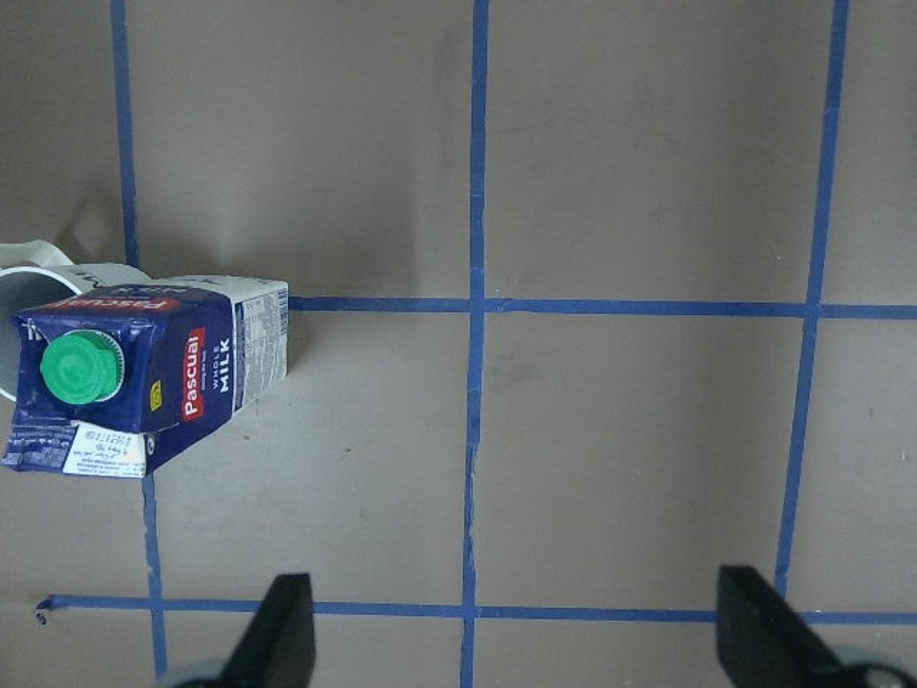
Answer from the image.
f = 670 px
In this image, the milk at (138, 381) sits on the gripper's left.
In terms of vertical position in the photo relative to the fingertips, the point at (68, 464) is further up.
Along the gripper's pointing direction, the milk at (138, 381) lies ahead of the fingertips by 13 centimetres.
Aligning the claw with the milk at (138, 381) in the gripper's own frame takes 15 centimetres left and 3 centimetres up.
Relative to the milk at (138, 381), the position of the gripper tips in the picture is lower.
